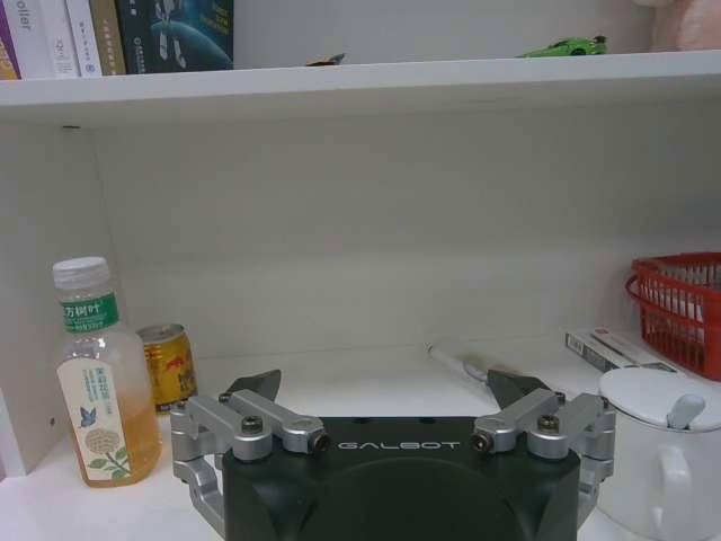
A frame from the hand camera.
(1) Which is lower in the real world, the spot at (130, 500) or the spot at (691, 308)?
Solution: The spot at (130, 500)
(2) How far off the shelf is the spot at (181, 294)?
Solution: Roughly 9.9cm
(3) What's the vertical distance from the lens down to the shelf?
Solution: Roughly 28.2cm
